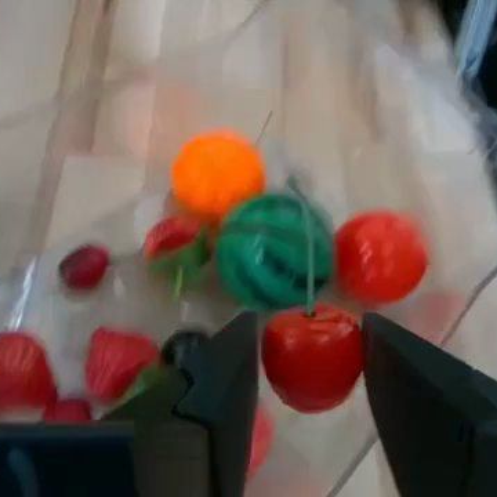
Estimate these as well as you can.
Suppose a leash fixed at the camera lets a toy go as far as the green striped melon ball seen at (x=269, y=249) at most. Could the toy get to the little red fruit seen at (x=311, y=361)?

yes

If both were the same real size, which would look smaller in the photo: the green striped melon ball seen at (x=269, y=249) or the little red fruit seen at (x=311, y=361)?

the green striped melon ball

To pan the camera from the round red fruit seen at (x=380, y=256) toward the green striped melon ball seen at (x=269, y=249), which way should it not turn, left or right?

right

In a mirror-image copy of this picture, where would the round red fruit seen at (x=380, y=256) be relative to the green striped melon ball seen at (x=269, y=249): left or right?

left

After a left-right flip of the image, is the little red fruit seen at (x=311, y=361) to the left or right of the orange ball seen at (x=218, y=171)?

left

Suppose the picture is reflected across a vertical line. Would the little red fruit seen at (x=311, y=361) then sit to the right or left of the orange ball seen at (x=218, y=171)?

left

